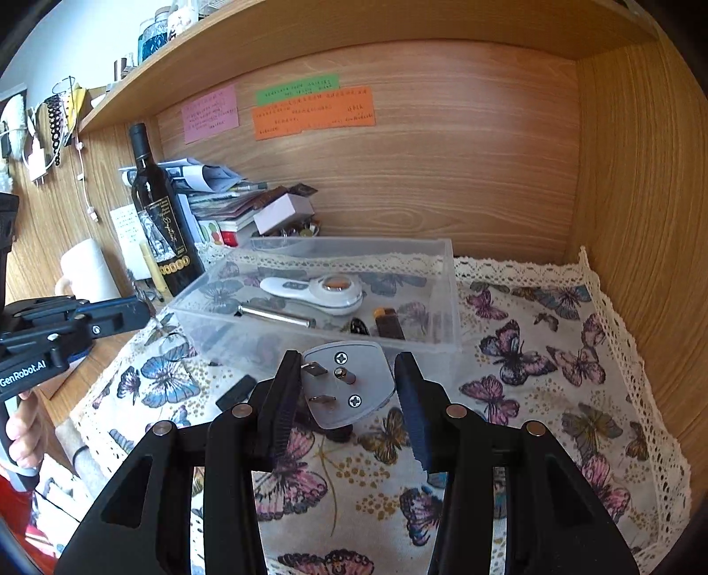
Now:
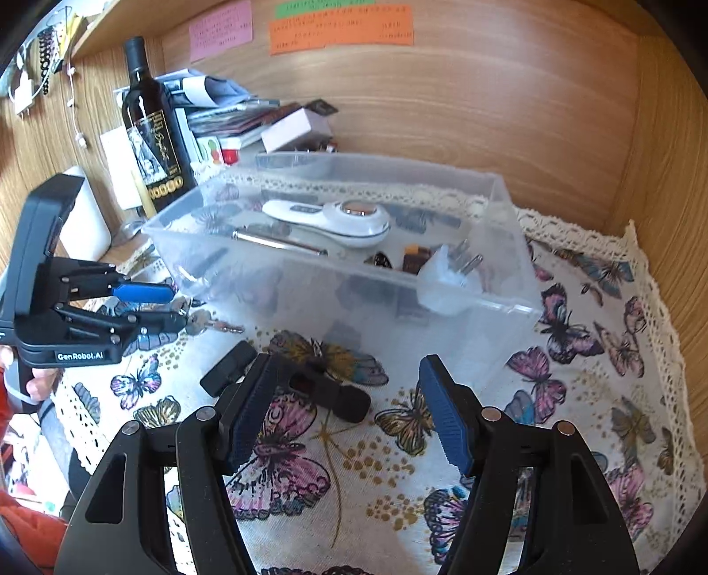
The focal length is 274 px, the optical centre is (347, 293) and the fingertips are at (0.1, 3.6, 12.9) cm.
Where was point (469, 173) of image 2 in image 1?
[424, 241]
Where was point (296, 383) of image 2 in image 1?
[298, 418]
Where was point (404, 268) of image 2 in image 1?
[377, 328]
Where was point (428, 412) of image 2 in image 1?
[398, 431]
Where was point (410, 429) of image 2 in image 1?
[385, 446]
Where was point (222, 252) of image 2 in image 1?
[231, 325]
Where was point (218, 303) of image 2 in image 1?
[231, 364]
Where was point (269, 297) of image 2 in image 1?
[271, 358]
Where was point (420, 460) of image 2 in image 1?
[394, 467]
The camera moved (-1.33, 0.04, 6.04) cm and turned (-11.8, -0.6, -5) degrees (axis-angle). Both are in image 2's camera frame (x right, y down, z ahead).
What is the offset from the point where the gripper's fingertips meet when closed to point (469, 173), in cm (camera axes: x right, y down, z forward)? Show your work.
Same point in image 1: (424, 241)
Lens distortion: too large to triangulate
Estimated depth ≈ 20.5 cm
Right of the camera ≈ 10.6 cm
Down from the camera ≈ -10.5 cm
Offset = (right, down, depth) − fingertips = (10.6, -10.5, 20.5) − (0.1, 3.6, 12.9) = (10.5, -14.1, 7.6) cm
If I closed now, would that point be between the fingertips? no
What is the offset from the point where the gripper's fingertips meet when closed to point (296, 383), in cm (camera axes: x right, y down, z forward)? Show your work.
Same point in image 1: (298, 418)
Lens distortion: too large to triangulate
Estimated depth ≈ 14.2 cm
Right of the camera ≈ -2.8 cm
Down from the camera ≈ 4.9 cm
Offset = (right, down, depth) − fingertips = (-2.8, 4.9, 14.2) − (0.1, 3.6, 12.9) = (-2.9, 1.3, 1.3) cm
If I closed now, would that point be between the fingertips? maybe
